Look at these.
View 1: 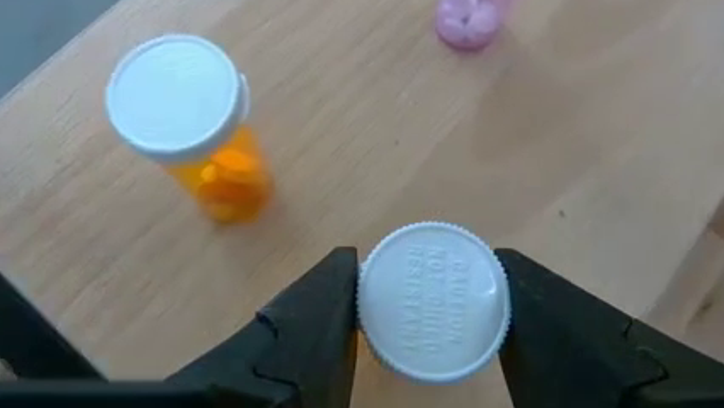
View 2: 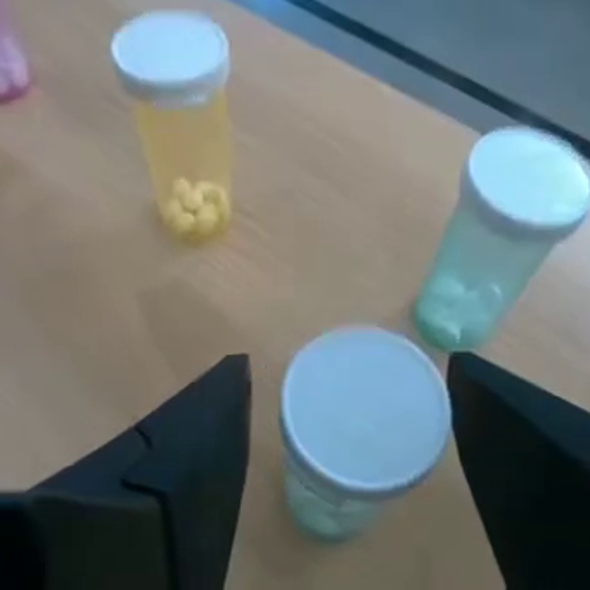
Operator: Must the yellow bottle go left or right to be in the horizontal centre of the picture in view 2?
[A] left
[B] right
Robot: [B]
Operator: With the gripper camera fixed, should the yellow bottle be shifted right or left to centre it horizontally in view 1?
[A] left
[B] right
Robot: [B]
